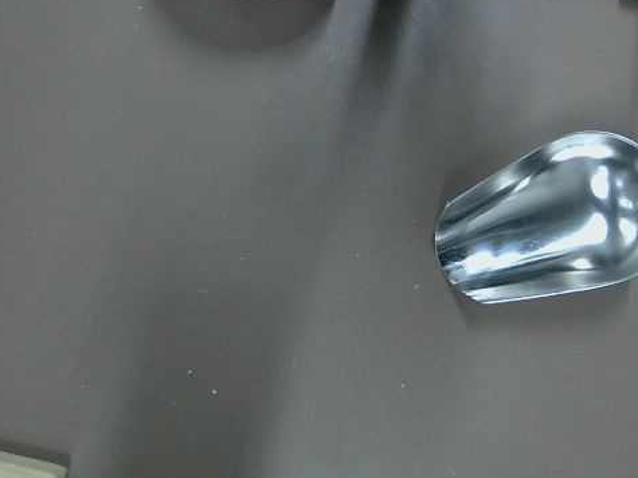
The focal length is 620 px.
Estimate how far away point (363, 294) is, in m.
0.406
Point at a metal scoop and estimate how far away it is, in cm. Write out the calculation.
Pixel: (576, 215)
Endpoints: (607, 133), (631, 277)
Apparent size = sqrt((631 - 607)^2 + (277 - 133)^2) = 146 px
Actual size: about 9.2 cm
Depth = focal length * actual size / apparent size = 620 * 9.2 / 146 = 39.1 cm
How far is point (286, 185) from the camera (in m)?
0.417
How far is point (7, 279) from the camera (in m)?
0.390
